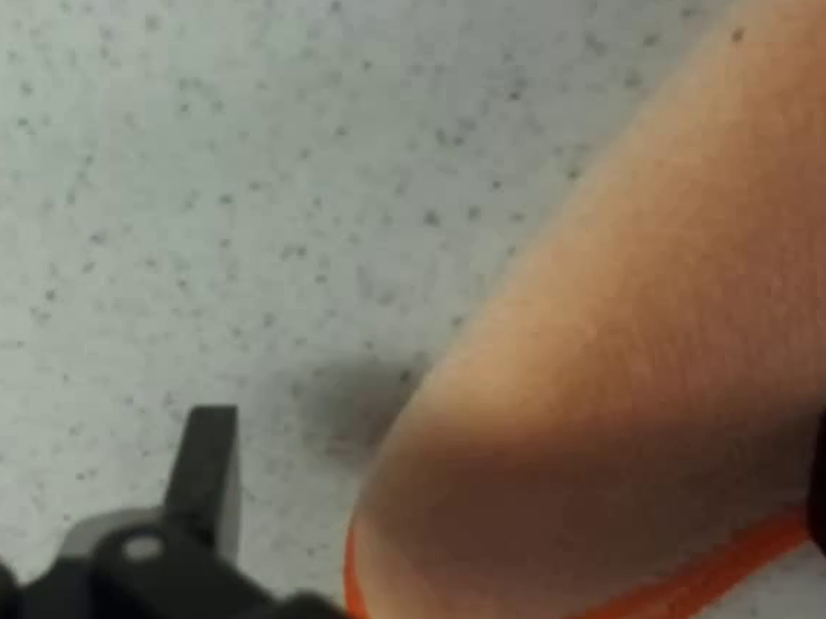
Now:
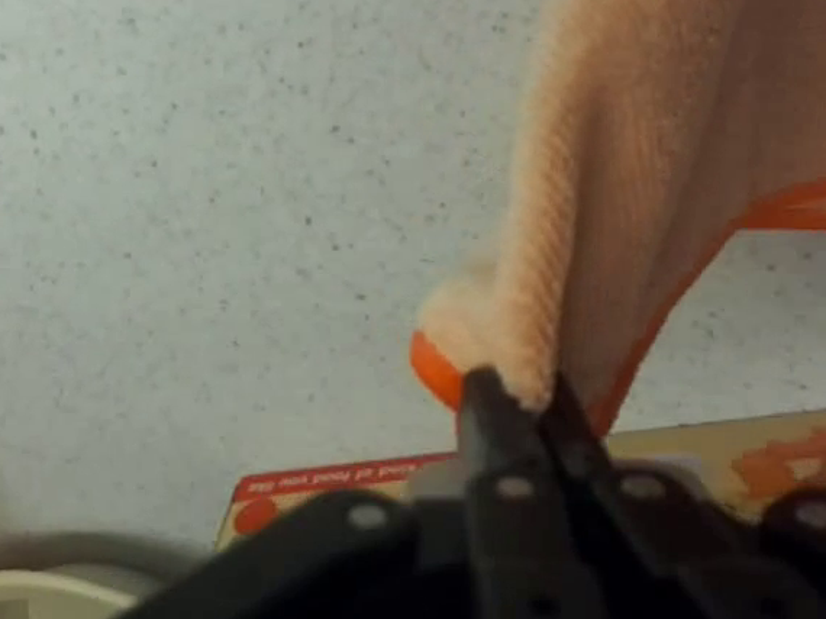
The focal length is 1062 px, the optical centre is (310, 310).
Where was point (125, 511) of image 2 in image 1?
out of view
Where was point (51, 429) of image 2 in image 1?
out of view
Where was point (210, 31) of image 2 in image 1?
out of view
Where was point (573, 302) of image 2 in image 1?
moved
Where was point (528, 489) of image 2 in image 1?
on the gripper
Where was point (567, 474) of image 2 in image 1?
on the gripper
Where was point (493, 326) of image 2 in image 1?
moved
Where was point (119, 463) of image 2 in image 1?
out of view
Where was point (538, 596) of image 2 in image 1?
on the gripper
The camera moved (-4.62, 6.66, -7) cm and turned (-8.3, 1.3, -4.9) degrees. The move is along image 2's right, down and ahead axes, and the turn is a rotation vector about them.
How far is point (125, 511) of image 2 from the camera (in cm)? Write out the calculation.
Same point in image 1: out of view, so can't triangulate
Depth ≈ 39.9 cm
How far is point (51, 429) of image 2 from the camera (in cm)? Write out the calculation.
Same point in image 1: out of view, so can't triangulate
Depth ≈ 38.2 cm
